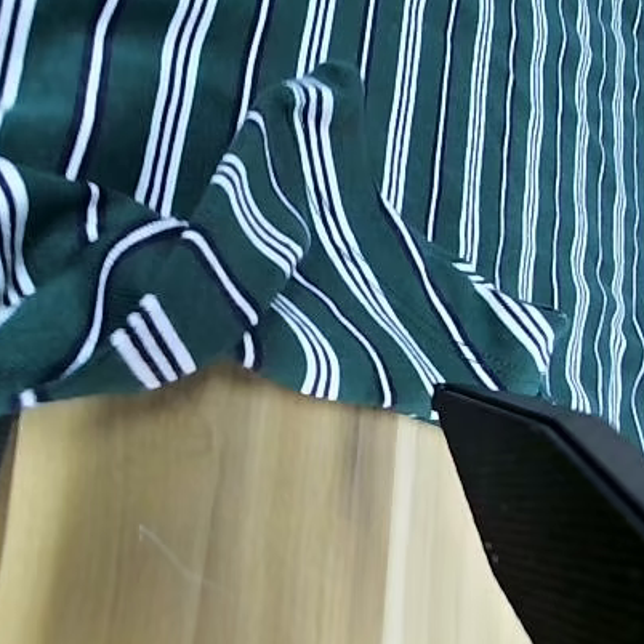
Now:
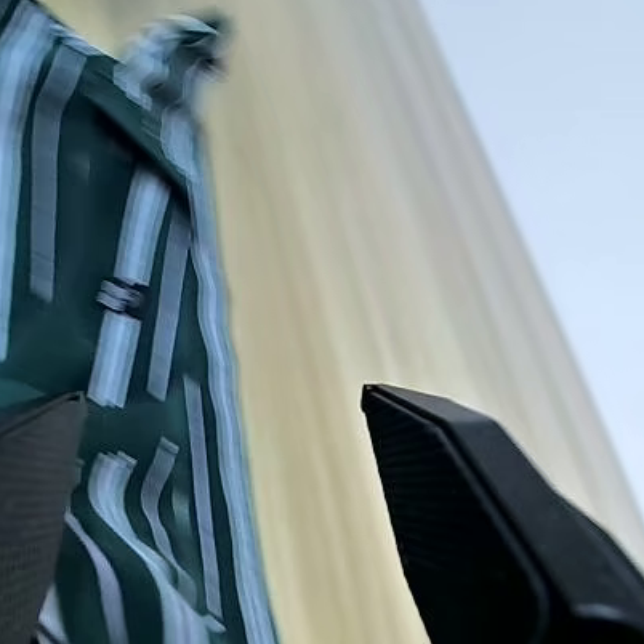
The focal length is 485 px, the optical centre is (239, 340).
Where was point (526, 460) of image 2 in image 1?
on the gripper
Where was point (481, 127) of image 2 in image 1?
out of view
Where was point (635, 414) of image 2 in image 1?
out of view
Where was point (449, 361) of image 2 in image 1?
out of view
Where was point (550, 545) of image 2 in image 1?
on the gripper
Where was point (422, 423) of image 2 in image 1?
on the gripper
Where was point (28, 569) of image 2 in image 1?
on the gripper
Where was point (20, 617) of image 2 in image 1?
on the gripper
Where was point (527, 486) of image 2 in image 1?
on the gripper
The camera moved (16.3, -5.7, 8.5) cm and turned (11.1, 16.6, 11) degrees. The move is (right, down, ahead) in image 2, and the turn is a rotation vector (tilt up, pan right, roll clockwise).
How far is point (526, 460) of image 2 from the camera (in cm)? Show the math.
Same point in image 1: it moves with the camera, so can't triangulate
Estimated depth ~ 6.4 cm
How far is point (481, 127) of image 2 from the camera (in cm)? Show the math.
Same point in image 1: out of view, so can't triangulate
Estimated depth ~ 66.4 cm
